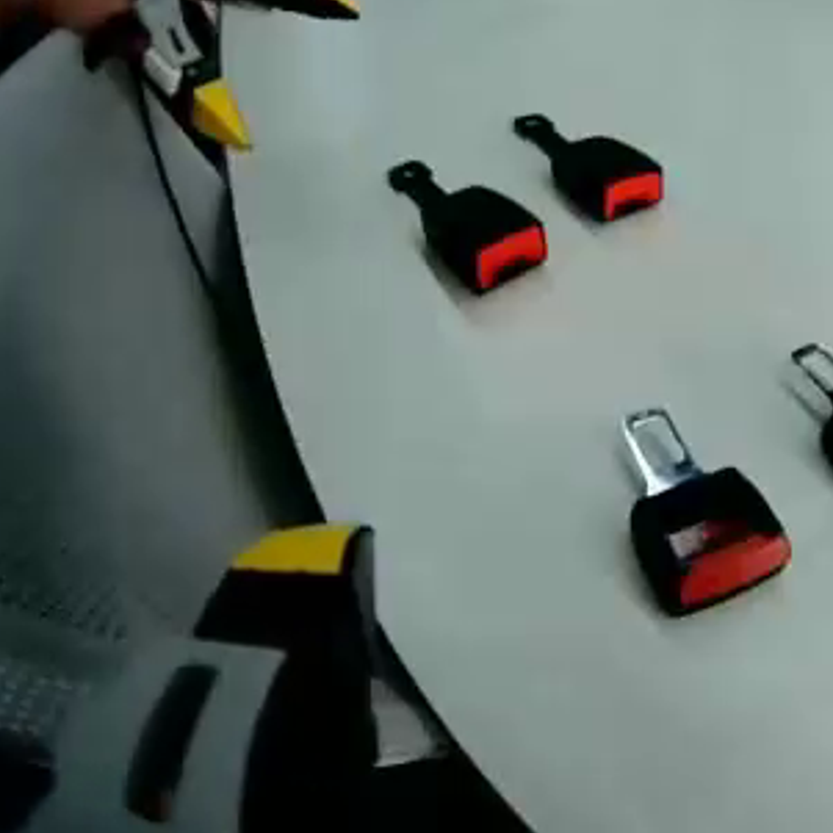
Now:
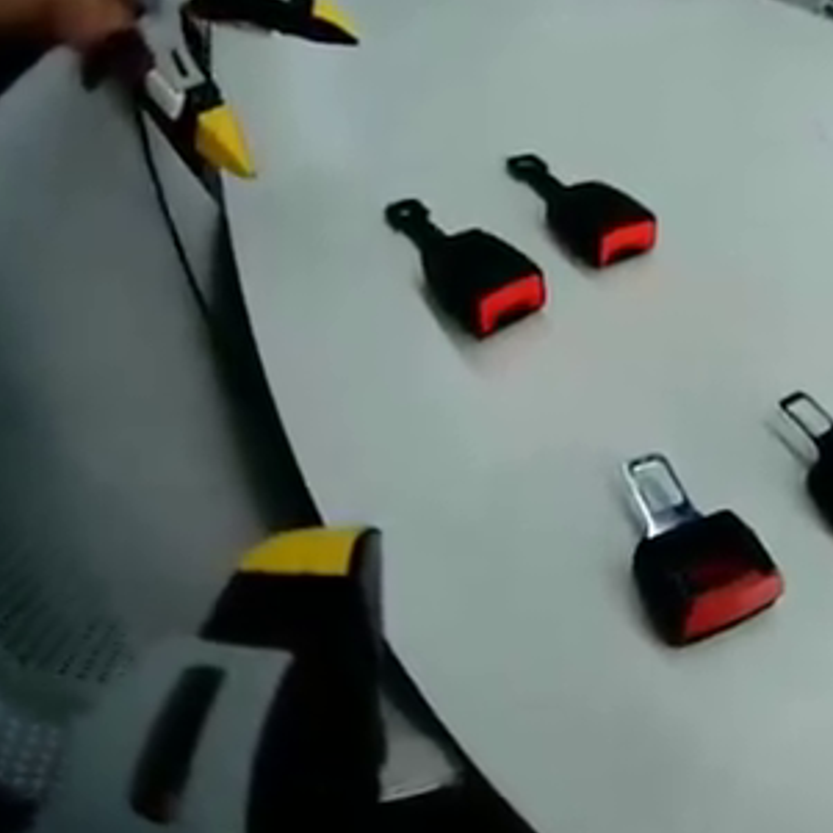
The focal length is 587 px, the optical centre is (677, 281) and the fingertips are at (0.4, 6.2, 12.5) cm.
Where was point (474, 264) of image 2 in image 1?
[475, 220]
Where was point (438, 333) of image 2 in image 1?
[437, 290]
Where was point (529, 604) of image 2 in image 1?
[521, 570]
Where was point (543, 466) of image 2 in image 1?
[540, 423]
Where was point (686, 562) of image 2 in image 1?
[686, 523]
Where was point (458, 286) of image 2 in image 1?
[457, 242]
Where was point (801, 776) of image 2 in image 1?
[804, 757]
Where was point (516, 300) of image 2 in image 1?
[516, 254]
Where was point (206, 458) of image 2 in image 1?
[203, 427]
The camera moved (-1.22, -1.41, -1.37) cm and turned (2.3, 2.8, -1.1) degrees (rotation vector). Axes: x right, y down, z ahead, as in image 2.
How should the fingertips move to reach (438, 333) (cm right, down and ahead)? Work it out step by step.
In image 1: (437, 290)
Lens distortion: small
Corrected for the turn = (437, 290) rotated by (-2.3, -2.8, 1.1) degrees = (402, 309)
Parallax in x = 402 − 438 = -36 px
Pixels from centre = 402 − 677 = -275 px
Depth = (focal length × move right − pixels from centre × move ahead) / parallax = (587 × (-1.22) − (-275) × (-1.37)) / (-36) = (-716.14 − 376.75) / (-36) = -1092.89 / (-36) = 30.4 cm
Right of the camera ≈ -13.2 cm
Down from the camera ≈ 2.9 cm
Offset = (right, down, depth) − fingertips = (-13.2, 2.9, 30.4) − (0.4, 6.2, 12.5) = (-13.6, -3.3, 17.9) cm
Between the fingers? no
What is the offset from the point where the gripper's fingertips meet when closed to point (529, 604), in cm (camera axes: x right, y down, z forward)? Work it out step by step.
In image 1: (521, 570)
Lens distortion: noticeable, but triangulation still works here
Corrected for the turn = (521, 570) rotated by (-2.3, -2.8, 1.1) degrees = (480, 601)
Parallax in x = 480 − 529 = -49 px
Pixels from centre = 480 − 677 = -197 px
Depth = (focal length × move right − pixels from centre × move ahead) / parallax = (587 × (-1.22) − (-197) × (-1.37)) / (-49) = (-716.14 − 269.89) / (-49) = -986.03 / (-49) = 20.1 cm
Right of the camera ≈ -5.8 cm
Down from the camera ≈ 12.8 cm
Offset = (right, down, depth) − fingertips = (-5.8, 12.8, 20.1) − (0.4, 6.2, 12.5) = (-6.2, 6.6, 7.6) cm
Between the fingers? no
